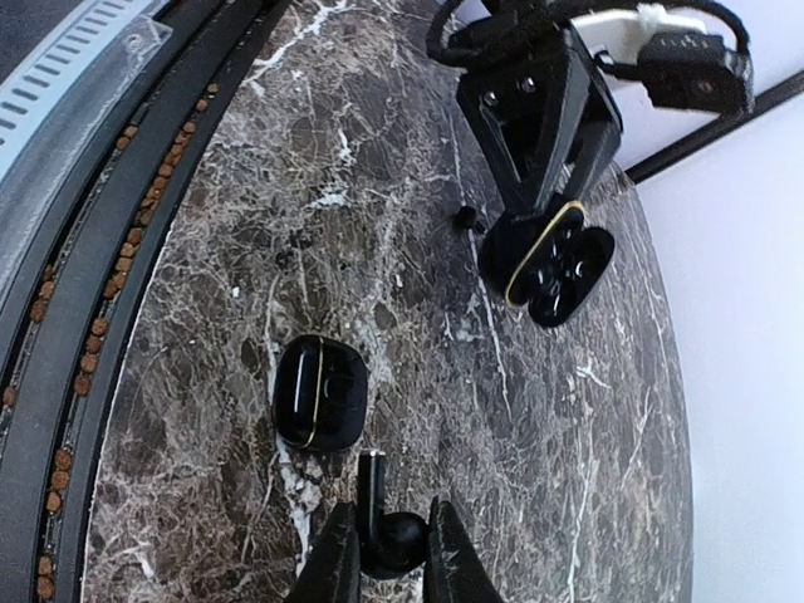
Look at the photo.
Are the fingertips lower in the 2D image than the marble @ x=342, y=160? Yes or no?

yes

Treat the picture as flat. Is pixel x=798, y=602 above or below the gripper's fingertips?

below

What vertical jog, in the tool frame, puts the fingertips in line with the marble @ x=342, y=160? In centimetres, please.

up: 5.4 centimetres

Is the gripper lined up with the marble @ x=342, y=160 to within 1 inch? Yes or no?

no

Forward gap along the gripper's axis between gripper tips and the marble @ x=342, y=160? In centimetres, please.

22.4 centimetres

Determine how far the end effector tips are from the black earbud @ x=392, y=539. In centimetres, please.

1.5 centimetres

